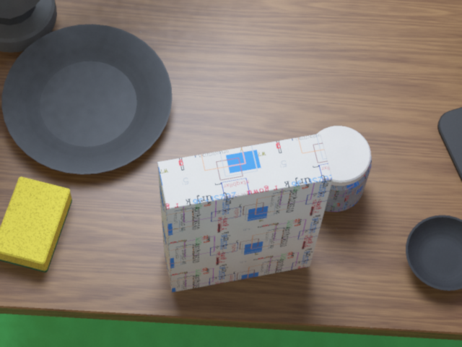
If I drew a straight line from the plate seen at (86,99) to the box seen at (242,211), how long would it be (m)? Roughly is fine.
The actual distance between the plate seen at (86,99) and the box seen at (242,211) is close to 0.4 metres.
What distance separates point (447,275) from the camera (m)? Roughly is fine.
The distance from the camera to point (447,275) is 1.5 metres.
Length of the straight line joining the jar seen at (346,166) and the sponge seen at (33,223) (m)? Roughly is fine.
The jar seen at (346,166) and the sponge seen at (33,223) sit about 0.4 metres from each other.
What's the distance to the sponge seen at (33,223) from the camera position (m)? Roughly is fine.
The distance between the lens and the sponge seen at (33,223) is 1.5 metres.
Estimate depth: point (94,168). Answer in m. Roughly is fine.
From the lens, point (94,168) is about 1.6 metres away.
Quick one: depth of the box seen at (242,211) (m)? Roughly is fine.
The camera sees the box seen at (242,211) at a depth of 1.3 metres.
